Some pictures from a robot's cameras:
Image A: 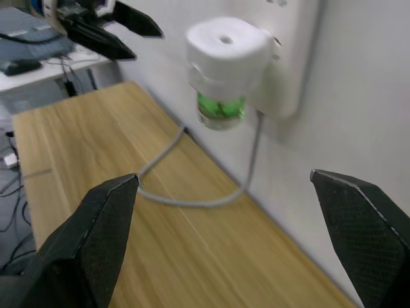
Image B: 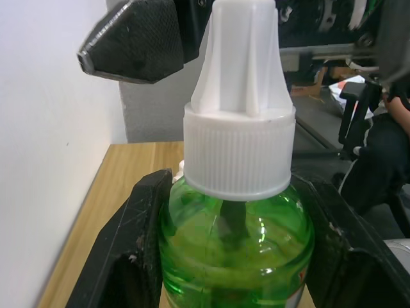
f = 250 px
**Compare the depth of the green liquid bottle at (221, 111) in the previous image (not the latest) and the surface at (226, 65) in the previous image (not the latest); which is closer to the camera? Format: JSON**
{"answer": "surface at (226, 65) in the previous image (not the latest)"}

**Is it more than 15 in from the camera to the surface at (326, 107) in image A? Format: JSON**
{"answer": false}

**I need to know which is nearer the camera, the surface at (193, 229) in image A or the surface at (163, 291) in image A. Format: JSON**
{"answer": "surface at (163, 291) in image A"}

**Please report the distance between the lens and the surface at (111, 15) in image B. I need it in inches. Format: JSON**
{"answer_in": 2.7}

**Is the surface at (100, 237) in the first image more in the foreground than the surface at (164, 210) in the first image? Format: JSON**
{"answer": true}

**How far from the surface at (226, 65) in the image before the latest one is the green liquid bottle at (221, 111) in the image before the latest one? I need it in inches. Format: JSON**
{"answer_in": 1.8}

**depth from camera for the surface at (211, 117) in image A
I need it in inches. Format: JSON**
{"answer_in": 8.9}

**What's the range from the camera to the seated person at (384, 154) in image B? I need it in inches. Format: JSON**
{"answer_in": 35.0}

